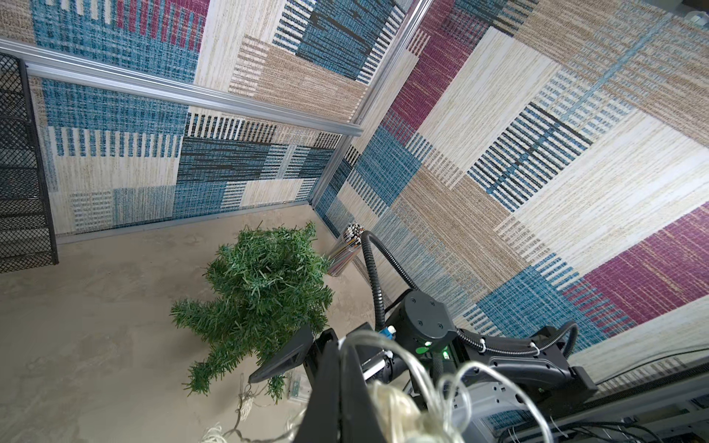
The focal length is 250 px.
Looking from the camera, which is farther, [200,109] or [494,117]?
[494,117]

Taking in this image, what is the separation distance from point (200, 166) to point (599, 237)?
3.312ft

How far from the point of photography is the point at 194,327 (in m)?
0.428

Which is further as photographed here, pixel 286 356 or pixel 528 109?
pixel 528 109

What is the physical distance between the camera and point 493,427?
2.637 ft

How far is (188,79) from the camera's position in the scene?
0.512m

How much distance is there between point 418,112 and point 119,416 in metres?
0.961

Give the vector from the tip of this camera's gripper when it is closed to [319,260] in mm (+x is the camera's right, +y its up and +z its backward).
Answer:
(-38, -19, -313)

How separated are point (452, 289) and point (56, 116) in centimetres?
101.5

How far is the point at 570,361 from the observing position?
0.646 meters

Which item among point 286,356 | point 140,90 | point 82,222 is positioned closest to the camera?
point 286,356

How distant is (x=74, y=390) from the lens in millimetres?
411

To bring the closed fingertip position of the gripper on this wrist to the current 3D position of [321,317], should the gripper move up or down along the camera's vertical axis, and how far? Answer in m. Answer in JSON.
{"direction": "down", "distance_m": 0.123}

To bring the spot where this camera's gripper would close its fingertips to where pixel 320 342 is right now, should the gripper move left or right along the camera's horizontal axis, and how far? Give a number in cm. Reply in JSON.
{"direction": "left", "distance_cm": 2.7}

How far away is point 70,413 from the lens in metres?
0.393

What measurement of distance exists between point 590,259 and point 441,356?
552mm

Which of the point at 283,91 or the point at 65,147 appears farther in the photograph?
the point at 283,91

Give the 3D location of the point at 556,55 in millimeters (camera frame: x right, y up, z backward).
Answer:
(498, 348, -576)

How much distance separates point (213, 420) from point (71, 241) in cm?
48.2

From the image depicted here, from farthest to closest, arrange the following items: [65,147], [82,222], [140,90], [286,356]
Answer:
[82,222] → [65,147] → [140,90] → [286,356]

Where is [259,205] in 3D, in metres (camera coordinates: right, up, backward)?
(-0.320, 0.038, -0.951)

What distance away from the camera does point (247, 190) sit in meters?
0.861

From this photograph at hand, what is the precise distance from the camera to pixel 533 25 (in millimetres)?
593

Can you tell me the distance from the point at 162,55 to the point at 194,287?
1.552ft

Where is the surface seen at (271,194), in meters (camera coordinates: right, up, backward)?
(-0.275, 0.077, -0.962)

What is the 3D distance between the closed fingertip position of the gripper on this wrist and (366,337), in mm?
168

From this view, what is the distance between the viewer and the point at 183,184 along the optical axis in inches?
27.00
